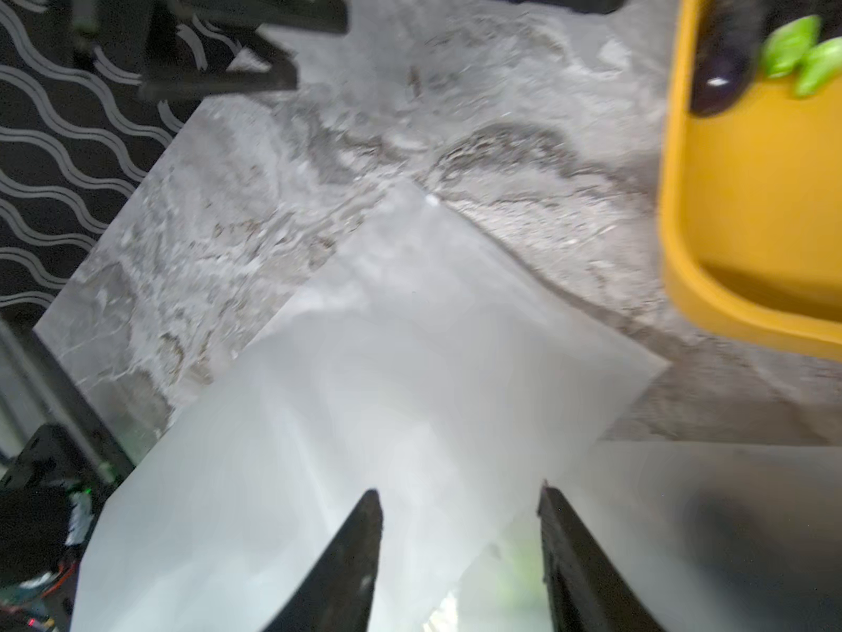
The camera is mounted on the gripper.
1. Compared with the right side of the image, does the left side show more or less of the eggplant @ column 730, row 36?
Less
2. Which way, right or left, should you tell someone standing in front of the camera and facing it to turn so the yellow tray @ column 822, row 203 is straight ahead?
Left
